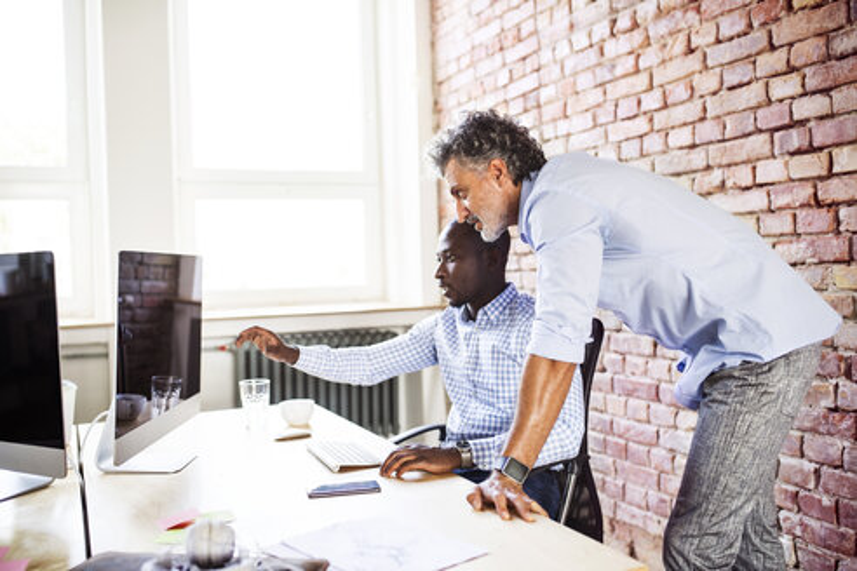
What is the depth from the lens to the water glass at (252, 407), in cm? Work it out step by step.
Opposite edges: (254, 378), (254, 435)
True size across the line of sight ≈ 16.0 cm
Apparent size = 435 - 378 = 57 px
Focal length ≈ 720 px
Distance = focal length × true size / apparent size = 720 × 16.0 / 57 = 202.1 cm
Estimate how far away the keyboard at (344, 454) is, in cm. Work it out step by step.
Opposite edges: (313, 456), (379, 456)
True size across the line of sight ≈ 15.7 cm
Apparent size = 379 - 313 = 66 px
Distance = focal length × true size / apparent size = 720 × 15.7 / 66 = 171.3 cm
